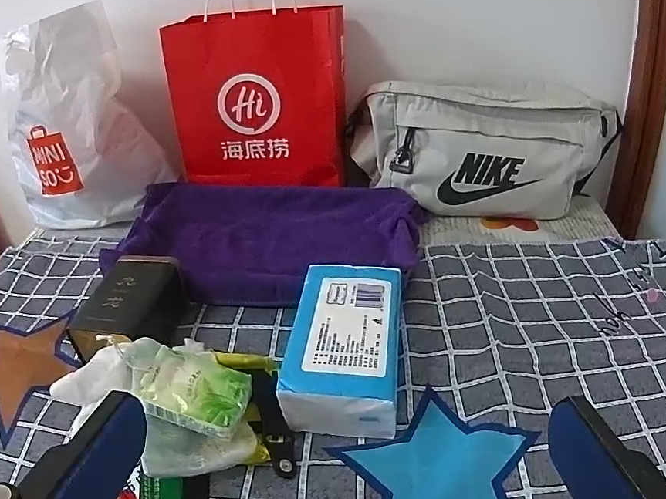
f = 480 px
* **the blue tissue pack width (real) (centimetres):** 9.0
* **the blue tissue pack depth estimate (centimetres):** 35.8
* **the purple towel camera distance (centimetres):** 59.2
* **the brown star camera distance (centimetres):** 42.1
